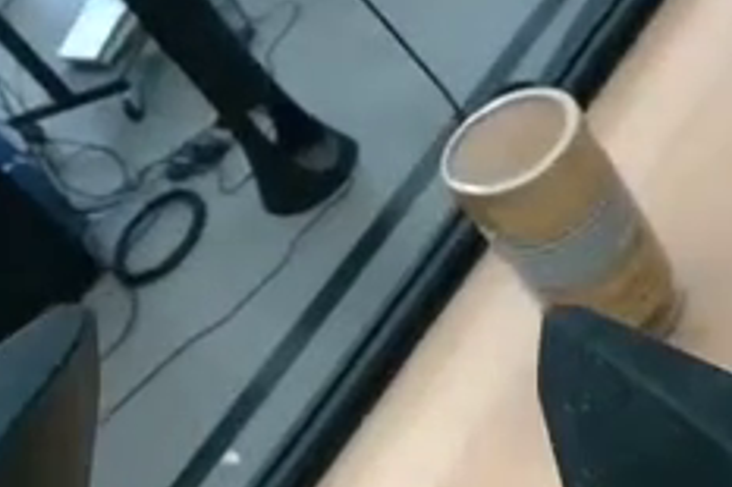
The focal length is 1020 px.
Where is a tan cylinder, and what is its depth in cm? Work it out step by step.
Location: (529, 171)
Opposite edges: (506, 259), (625, 188)
Size in pixels = √((625 − 506)² + (259 − 188)²) = 139 px
Real size ≈ 5.3 cm
Depth = focal length × real size ÷ size in pixels = 1020 × 5.3 ÷ 139 = 38.9 cm
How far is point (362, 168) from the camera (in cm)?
218.5
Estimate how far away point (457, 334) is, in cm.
50.2
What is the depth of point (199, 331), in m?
2.146
